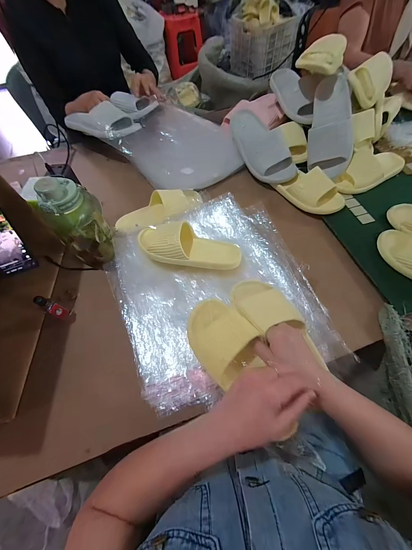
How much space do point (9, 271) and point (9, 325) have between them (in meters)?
0.124

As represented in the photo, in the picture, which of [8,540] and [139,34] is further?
[139,34]

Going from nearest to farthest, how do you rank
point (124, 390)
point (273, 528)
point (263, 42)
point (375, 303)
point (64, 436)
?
point (273, 528), point (64, 436), point (375, 303), point (124, 390), point (263, 42)

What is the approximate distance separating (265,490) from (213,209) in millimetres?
540

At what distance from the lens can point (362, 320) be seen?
500 mm

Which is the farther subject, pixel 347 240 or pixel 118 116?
pixel 118 116

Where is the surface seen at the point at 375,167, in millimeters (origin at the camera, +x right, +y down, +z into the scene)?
(472, -299, 633)

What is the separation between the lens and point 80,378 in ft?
1.599

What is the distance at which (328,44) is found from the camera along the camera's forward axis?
0.610 m

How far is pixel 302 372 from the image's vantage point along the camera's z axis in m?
0.344

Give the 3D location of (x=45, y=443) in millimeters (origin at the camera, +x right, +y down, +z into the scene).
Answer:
(-285, 298, 405)

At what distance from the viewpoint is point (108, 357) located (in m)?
0.549

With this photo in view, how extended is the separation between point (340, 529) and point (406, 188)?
0.837 m

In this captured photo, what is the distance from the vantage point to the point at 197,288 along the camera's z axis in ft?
1.665

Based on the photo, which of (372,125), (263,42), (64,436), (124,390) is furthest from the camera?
(263,42)

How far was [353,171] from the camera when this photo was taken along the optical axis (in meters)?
0.633

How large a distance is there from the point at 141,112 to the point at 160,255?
1.720 ft

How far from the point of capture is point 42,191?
0.415 metres

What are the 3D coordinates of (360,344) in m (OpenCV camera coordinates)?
(0.326, 0.147, 0.481)

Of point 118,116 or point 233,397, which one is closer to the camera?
point 233,397

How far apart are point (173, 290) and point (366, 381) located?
0.529 metres

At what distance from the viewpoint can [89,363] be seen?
513 millimetres

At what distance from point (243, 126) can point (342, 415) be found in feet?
2.422
